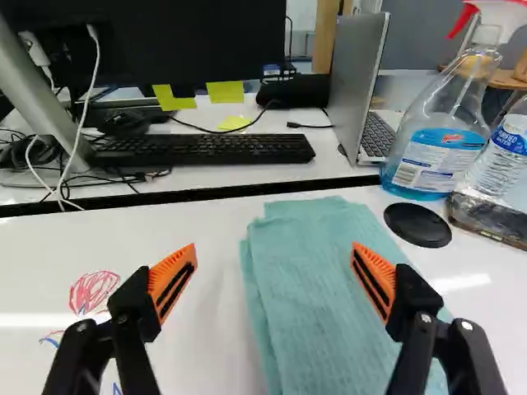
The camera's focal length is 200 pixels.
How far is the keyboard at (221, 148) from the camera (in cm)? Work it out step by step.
True size ≈ 43.2 cm
Edge pixels: (95, 151), (311, 147)
Apparent size = √((311 − 95)² + (151 − 147)²) = 216 px
Depth = focal length × true size / apparent size = 200 × 43.2 / 216 = 40.0 cm
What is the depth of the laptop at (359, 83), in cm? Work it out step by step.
True size ≈ 25.8 cm
Edge pixels: (356, 15), (363, 164)
Apparent size = √((363 − 356)² + (164 − 15)²) = 149 px
Depth = focal length × true size / apparent size = 200 × 25.8 / 149 = 34.6 cm
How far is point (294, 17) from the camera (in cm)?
413.9
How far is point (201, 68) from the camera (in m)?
0.35
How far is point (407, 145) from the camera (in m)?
0.29
